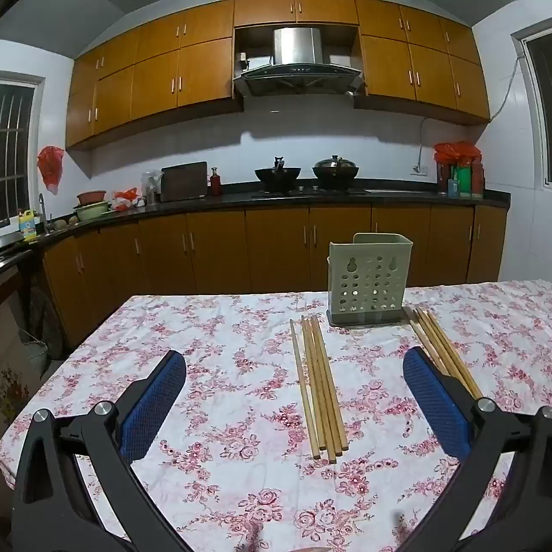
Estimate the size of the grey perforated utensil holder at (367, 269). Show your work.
True size ≈ 15.8 cm
Opposite edges: (369, 323), (370, 233)
Apparent size = √((370 - 369)² + (323 - 233)²) = 90 px
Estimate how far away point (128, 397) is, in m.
0.076
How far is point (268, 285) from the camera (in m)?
1.680
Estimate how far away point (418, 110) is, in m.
1.631
